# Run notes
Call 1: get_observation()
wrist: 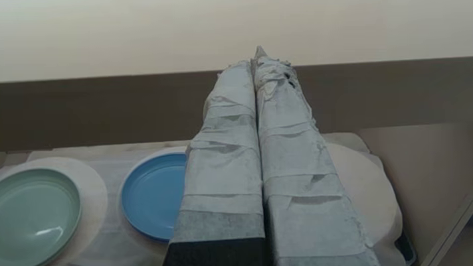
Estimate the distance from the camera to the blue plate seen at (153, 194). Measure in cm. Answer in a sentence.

I'd say 78 centimeters.

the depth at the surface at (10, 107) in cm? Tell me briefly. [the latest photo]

Looks like 38 centimeters.

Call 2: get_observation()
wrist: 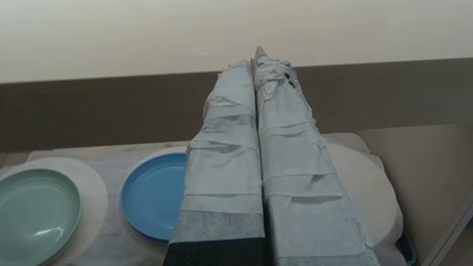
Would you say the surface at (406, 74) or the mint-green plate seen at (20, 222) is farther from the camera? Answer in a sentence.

It's the mint-green plate seen at (20, 222).

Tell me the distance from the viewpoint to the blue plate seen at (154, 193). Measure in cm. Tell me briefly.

Around 78 centimeters.

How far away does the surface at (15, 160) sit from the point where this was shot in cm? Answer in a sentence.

It's 88 centimeters away.

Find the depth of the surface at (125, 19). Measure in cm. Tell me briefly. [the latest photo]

Estimated at 44 centimeters.

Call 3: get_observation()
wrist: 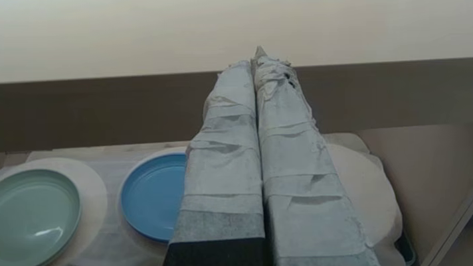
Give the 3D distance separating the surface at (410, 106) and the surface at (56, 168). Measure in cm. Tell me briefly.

Approximately 64 centimeters.

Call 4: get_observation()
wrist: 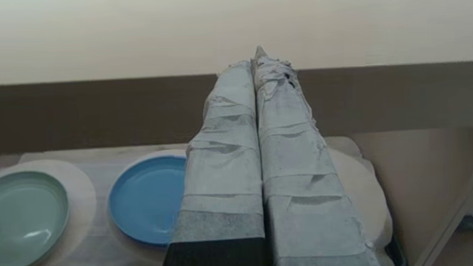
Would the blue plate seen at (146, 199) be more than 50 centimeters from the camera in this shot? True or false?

true

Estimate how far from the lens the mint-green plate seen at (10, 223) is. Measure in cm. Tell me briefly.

Somewhere near 73 centimeters.

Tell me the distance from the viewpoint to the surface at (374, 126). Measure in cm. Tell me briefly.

Looks like 46 centimeters.

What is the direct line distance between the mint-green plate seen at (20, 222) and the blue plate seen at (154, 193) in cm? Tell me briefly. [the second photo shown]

roughly 23 centimeters

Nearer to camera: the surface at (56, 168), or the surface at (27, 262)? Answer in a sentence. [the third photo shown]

The nearer one is the surface at (27, 262).

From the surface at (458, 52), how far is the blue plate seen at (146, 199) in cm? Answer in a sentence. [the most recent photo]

They're about 56 centimeters apart.

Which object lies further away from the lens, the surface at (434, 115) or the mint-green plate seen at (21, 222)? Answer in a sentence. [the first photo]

My answer is the mint-green plate seen at (21, 222).

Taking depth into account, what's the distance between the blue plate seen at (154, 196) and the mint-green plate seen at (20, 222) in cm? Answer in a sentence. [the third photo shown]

The distance is about 23 centimeters.

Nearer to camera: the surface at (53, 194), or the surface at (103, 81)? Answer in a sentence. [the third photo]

It looks like the surface at (103, 81) is nearer.

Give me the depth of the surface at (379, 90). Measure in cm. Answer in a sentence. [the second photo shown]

That's 42 centimeters.

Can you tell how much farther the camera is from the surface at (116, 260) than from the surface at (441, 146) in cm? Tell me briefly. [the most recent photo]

Estimated 9 centimeters.

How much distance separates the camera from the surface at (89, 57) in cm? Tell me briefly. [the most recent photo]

Estimated at 39 centimeters.

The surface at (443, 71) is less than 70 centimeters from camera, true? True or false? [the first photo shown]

true

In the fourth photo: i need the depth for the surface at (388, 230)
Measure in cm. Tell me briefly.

Maybe 75 centimeters.

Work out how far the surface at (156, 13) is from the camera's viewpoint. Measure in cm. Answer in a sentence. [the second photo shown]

It's about 45 centimeters away.

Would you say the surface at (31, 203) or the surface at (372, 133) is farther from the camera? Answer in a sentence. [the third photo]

That would be the surface at (372, 133).

